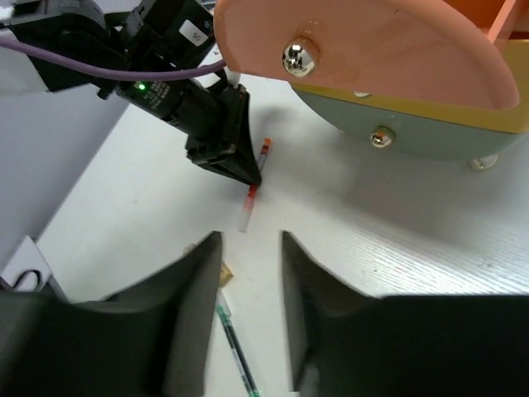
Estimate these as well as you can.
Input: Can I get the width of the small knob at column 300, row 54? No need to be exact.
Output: 2 centimetres
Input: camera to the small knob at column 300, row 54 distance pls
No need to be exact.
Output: 19 centimetres
